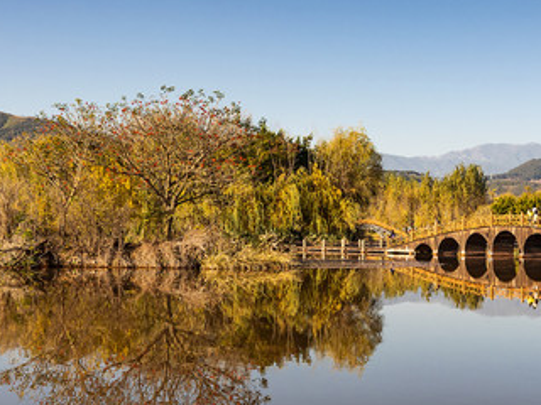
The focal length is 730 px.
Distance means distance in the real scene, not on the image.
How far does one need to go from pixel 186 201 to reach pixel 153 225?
202 cm

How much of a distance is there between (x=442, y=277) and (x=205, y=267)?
1128 centimetres

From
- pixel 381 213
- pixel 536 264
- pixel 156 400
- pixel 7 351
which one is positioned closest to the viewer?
pixel 156 400

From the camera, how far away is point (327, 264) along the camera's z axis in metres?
40.5

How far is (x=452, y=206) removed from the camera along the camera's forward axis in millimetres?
77950

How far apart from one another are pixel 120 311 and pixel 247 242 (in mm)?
17319

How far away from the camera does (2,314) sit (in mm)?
20952

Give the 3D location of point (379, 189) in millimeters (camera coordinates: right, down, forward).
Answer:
(8613, -992, 57129)

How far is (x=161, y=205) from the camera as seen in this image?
3713cm

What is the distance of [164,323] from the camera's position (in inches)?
742

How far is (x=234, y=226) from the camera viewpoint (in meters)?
39.3

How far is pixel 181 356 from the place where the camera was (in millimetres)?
14803

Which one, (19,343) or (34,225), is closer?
(19,343)

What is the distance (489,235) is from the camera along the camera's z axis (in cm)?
4756

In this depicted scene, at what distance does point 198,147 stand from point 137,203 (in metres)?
4.24

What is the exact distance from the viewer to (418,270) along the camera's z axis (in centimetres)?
3871

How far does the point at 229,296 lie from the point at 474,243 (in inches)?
1357

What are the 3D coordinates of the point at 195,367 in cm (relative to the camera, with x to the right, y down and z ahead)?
(-137, 306, 1390)

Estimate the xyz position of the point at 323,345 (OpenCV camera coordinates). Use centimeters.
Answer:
(119, 318, 1627)

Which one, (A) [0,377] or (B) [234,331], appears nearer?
(A) [0,377]

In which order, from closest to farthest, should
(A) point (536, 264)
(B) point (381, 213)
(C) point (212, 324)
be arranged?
(C) point (212, 324) < (A) point (536, 264) < (B) point (381, 213)

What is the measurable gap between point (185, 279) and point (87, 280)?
146 inches
